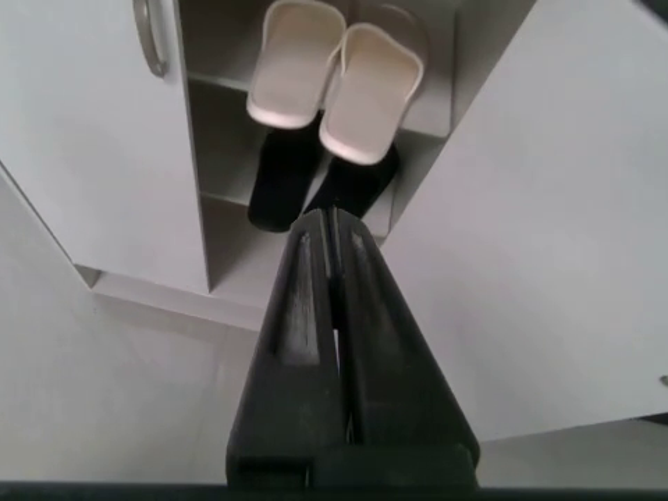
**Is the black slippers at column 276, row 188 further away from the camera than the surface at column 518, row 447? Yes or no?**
No

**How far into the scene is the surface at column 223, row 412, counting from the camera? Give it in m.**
0.903

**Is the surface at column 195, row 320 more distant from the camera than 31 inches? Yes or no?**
Yes

